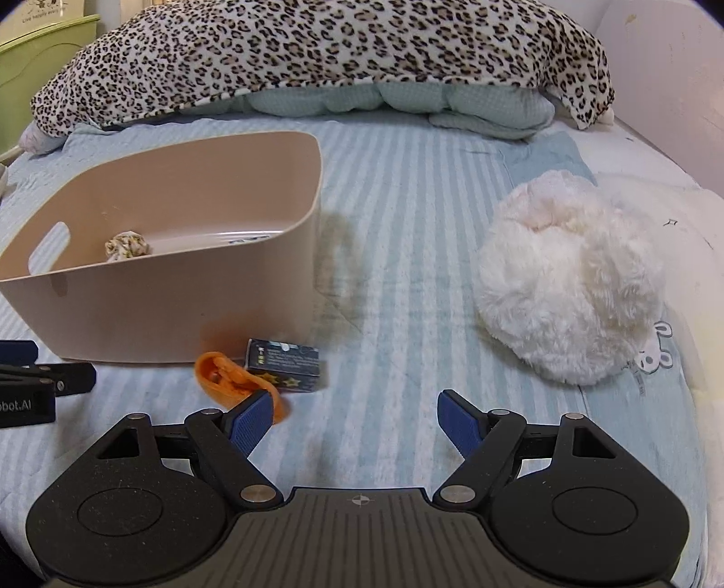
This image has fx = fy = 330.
sensor-to-spot at (611, 360) distance - 8.2in.
the spot at (369, 134) vs the spot at (259, 316) nearer - The spot at (259, 316).
the spot at (464, 40) distance to camera - 17.8in.
closer to camera (the spot at (297, 413) vs the spot at (198, 146)) - The spot at (297, 413).
